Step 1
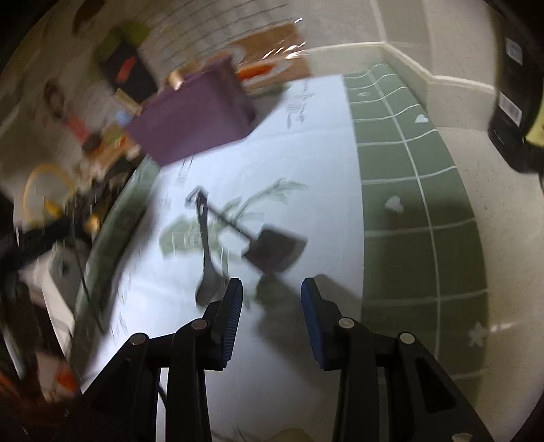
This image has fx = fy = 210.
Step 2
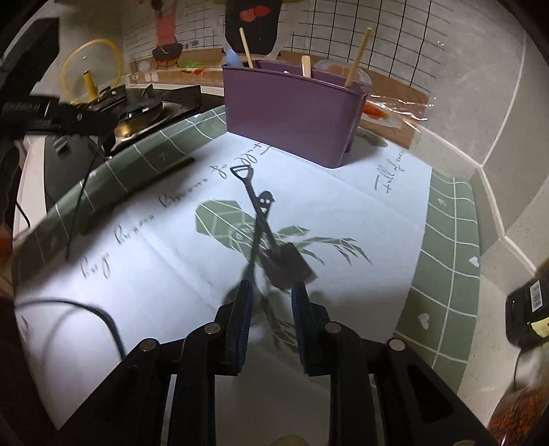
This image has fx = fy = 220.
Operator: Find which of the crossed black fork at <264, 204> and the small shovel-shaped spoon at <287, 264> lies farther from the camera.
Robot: crossed black fork
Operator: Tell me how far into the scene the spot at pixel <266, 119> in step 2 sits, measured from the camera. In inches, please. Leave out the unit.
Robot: 10.1
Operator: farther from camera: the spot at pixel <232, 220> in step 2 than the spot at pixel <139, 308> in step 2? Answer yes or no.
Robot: Yes
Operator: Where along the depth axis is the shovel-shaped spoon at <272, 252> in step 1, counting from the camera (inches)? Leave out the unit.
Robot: 6.0
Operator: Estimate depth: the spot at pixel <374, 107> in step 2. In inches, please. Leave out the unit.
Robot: 12.7
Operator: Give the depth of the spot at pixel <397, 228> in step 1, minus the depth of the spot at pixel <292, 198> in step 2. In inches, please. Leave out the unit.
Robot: -3.8
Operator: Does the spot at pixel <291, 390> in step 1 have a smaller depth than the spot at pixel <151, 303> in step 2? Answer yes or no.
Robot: Yes
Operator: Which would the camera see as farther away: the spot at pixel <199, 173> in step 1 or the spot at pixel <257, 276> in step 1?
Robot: spot at pixel <199, 173> in step 1
